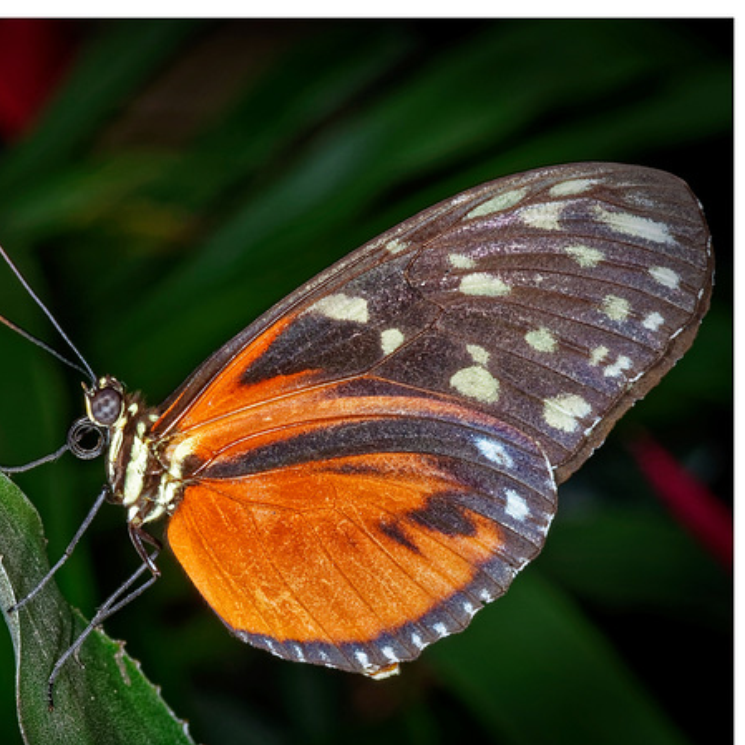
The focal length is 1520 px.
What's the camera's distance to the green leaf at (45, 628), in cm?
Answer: I'd estimate 9.7 cm.
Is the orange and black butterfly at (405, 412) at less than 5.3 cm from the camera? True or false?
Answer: false
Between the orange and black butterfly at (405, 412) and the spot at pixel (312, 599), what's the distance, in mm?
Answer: The distance is about 16 mm.
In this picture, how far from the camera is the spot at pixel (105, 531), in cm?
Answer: It's 15.9 cm away.
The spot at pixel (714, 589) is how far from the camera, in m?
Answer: 0.173 m.
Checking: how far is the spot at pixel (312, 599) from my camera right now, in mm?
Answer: Looks like 117 mm.
